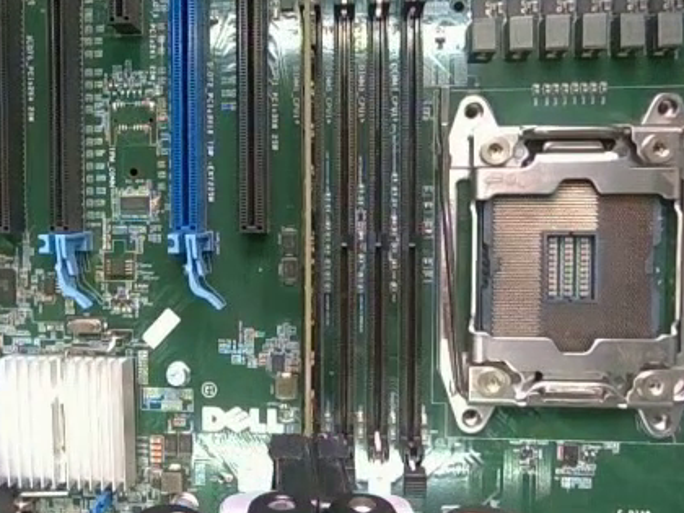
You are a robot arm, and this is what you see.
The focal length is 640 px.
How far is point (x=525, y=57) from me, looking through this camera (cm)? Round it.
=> ~20 cm
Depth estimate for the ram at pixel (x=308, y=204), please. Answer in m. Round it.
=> ~0.20 m
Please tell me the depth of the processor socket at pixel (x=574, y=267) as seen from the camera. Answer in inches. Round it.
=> ~8 in
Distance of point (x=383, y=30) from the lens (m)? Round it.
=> ~0.20 m
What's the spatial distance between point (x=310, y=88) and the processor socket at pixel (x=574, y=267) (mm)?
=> ~96 mm
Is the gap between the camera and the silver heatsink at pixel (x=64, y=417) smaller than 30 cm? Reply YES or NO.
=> YES
